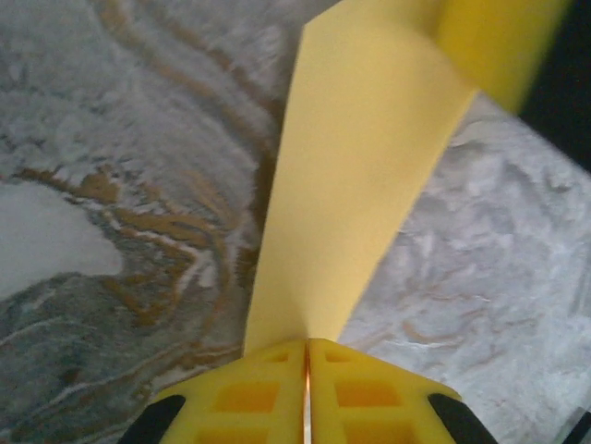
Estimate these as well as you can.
Prompt: Between pixel 394,287 and pixel 233,372, which is at greater depth?
Response: pixel 394,287

Prompt: State how much farther from the camera pixel 464,62 is than pixel 30,228. Measure in centimeters.
Response: 2.0

Prompt: How long would a straight line from pixel 509,418 to pixel 30,228 be? Measure in centimeters.
Response: 27.1

